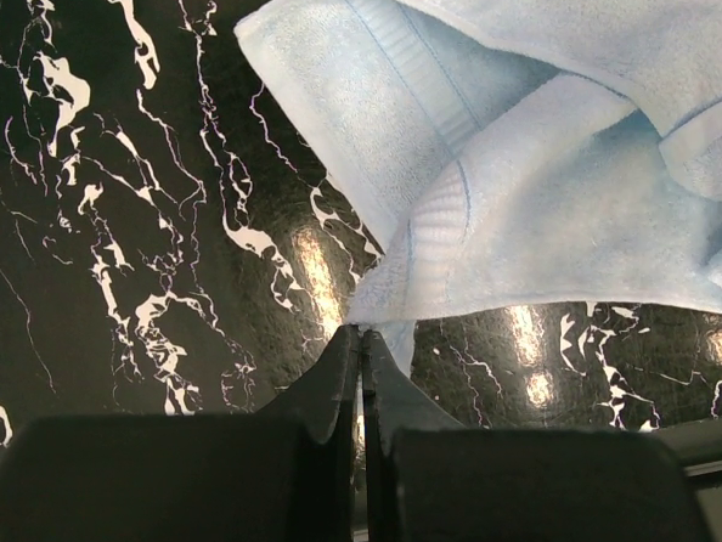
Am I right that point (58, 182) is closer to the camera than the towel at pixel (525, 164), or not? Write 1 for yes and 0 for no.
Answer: 0
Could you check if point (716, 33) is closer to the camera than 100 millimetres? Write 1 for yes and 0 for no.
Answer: 0
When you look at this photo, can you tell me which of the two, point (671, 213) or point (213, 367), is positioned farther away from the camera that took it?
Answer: point (213, 367)
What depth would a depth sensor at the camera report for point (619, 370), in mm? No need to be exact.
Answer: 276
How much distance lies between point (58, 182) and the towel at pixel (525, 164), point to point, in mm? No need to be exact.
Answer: 270
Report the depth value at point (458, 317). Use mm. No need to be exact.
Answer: 280
